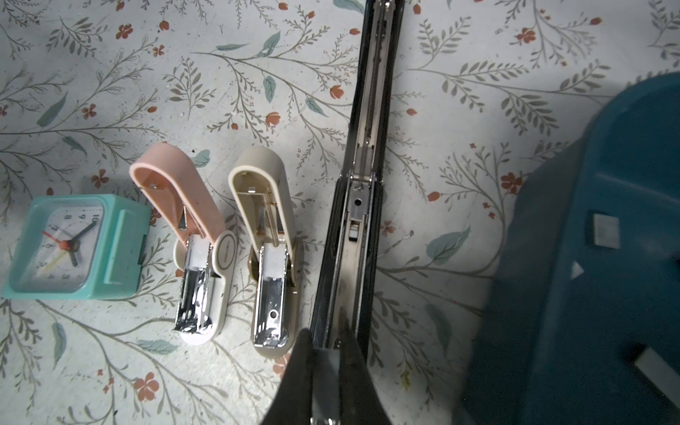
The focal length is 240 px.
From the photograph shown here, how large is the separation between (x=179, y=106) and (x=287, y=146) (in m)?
0.100

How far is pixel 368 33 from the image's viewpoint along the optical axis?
0.163m

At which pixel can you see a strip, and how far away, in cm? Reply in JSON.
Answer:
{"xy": [326, 369], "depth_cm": 7.3}

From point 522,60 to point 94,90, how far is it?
0.351 metres

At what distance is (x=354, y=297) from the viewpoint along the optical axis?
11.4cm

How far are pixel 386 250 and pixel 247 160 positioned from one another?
100 millimetres

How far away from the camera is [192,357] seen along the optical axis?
5.90 inches

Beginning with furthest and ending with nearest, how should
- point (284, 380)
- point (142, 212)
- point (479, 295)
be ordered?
point (142, 212)
point (479, 295)
point (284, 380)

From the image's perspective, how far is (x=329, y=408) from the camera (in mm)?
62

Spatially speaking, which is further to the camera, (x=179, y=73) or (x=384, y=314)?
(x=179, y=73)

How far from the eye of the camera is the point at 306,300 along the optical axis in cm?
15.1

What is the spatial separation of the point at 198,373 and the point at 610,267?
0.250 metres

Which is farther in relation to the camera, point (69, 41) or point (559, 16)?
point (69, 41)

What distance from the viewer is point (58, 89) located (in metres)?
0.212

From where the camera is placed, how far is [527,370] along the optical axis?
0.080 m

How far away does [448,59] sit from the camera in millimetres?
183

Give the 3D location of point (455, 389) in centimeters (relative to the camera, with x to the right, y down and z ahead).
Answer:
(7.2, 9.6, 13.4)

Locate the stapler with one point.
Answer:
[362, 191]

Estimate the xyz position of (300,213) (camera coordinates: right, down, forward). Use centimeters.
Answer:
(-1.8, 0.4, 16.5)
